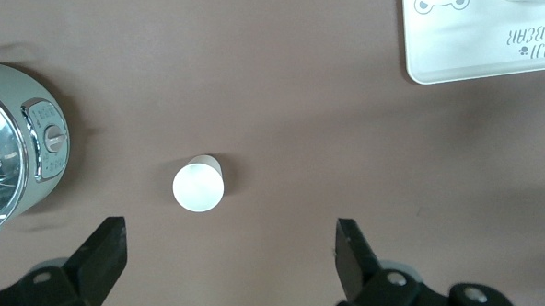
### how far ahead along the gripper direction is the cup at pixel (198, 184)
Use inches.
About 14.1 in, forward only.

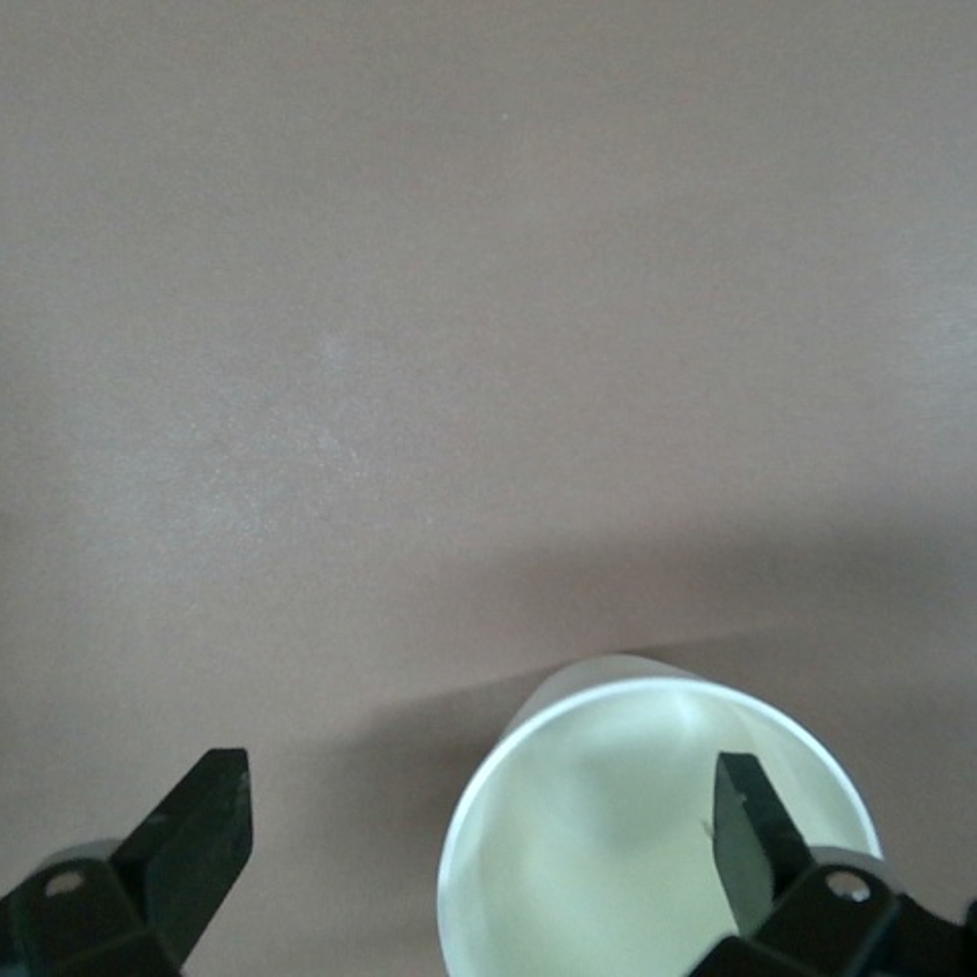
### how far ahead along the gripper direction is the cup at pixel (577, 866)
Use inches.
About 1.5 in, forward only.

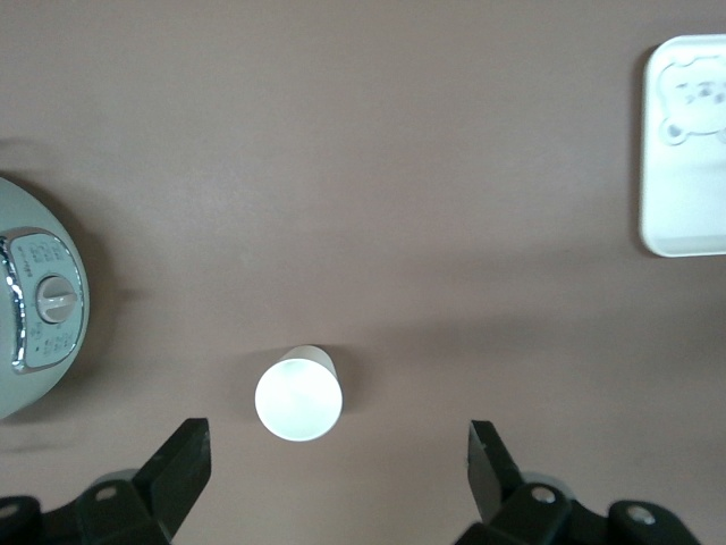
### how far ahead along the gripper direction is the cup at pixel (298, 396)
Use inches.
About 8.7 in, forward only.

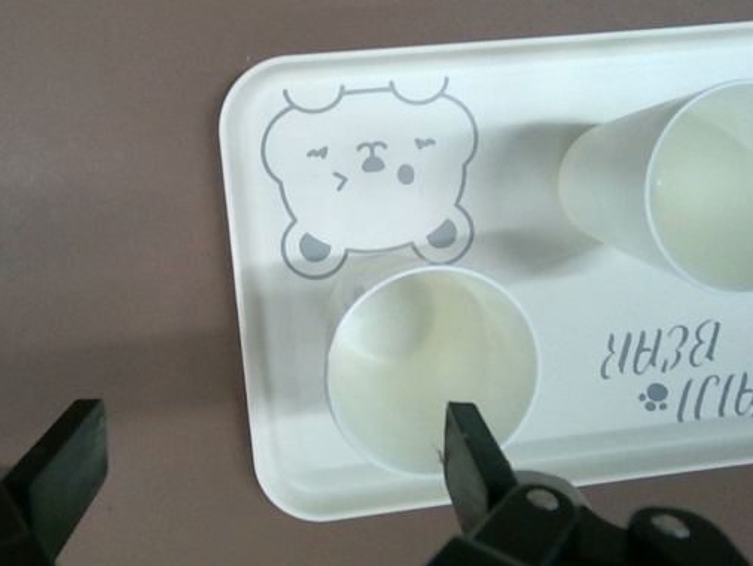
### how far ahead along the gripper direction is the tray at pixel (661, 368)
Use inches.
About 5.2 in, forward only.

